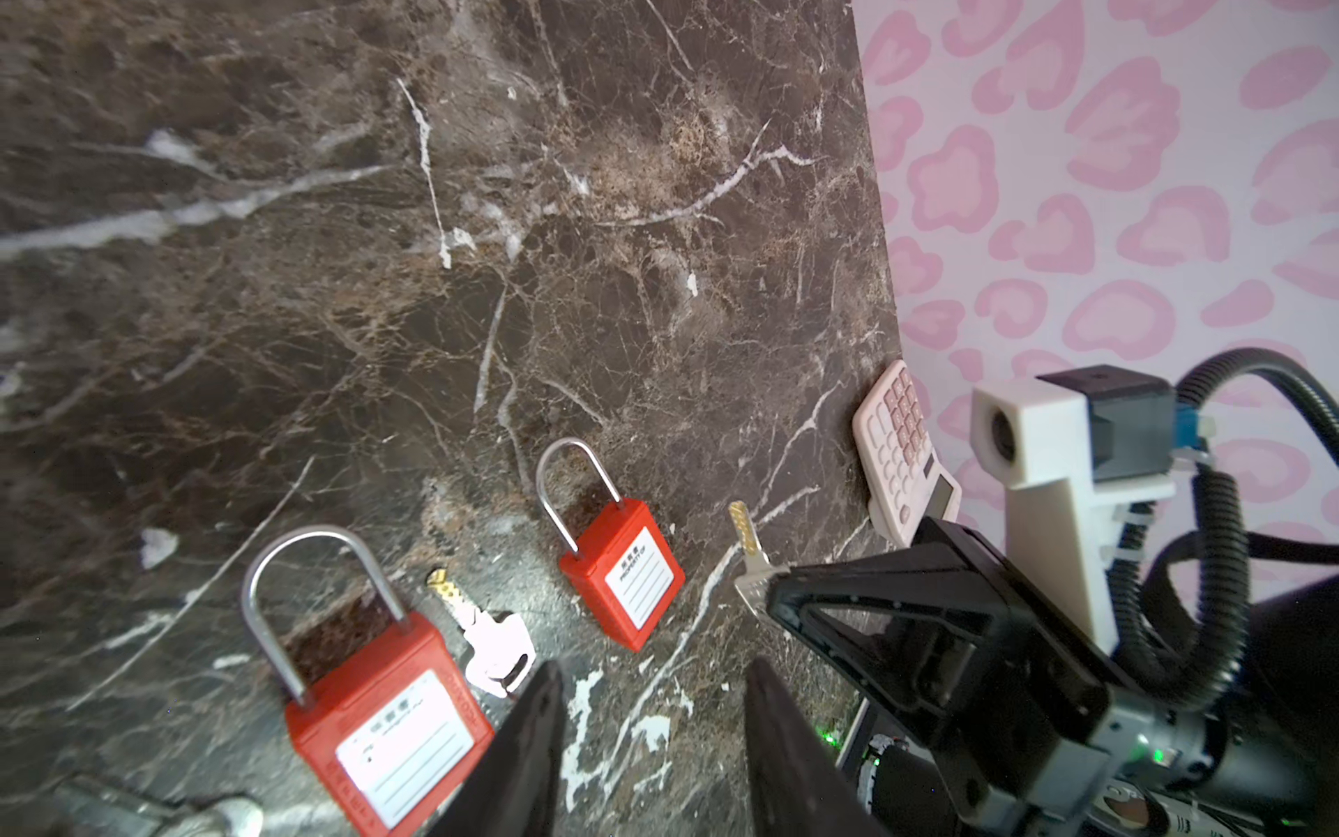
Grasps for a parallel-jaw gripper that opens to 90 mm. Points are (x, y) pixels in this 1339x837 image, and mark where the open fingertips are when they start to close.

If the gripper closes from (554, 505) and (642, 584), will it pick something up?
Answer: No

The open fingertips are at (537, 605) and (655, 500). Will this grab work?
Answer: Yes

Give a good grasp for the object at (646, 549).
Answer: [[552, 610], [645, 496]]

